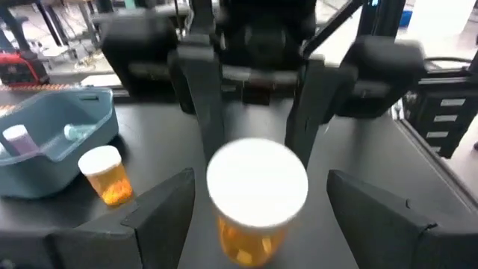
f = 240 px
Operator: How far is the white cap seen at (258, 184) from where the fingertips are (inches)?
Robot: 0.3 inches
